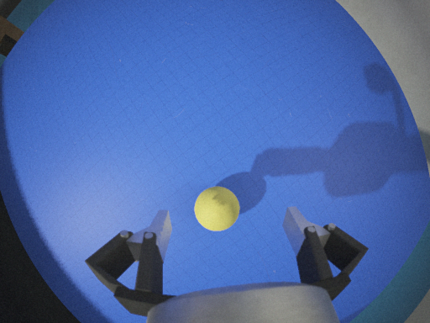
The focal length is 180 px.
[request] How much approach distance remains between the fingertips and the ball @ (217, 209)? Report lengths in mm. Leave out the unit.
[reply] 29
